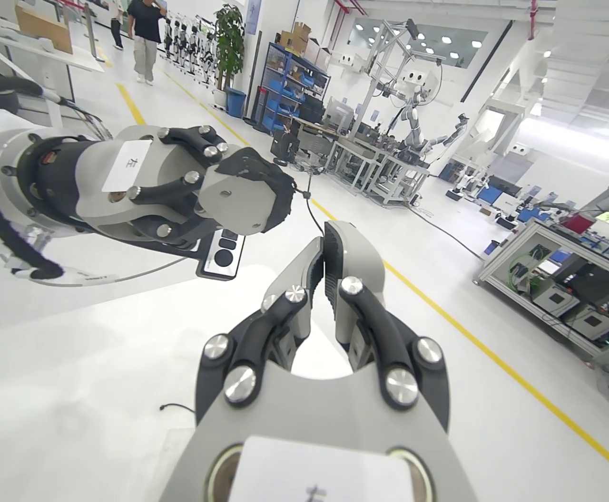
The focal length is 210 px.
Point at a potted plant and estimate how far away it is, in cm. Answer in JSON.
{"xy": [229, 21], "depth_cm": 412.5}
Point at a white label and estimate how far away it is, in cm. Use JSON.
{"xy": [130, 159], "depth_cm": 13.2}
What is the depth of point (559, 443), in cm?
128.0
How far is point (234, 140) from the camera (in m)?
3.629
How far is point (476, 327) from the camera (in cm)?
195.7
